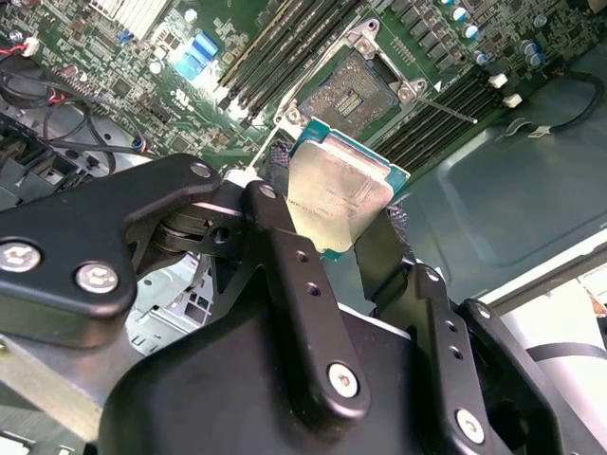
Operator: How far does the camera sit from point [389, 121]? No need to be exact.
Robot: 292mm
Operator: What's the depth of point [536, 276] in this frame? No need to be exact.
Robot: 185mm
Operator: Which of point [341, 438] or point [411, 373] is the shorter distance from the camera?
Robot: point [341, 438]
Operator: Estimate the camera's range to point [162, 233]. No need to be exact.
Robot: 99mm
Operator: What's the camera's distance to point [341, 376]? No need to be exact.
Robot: 63mm
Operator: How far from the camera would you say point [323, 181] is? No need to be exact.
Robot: 143mm
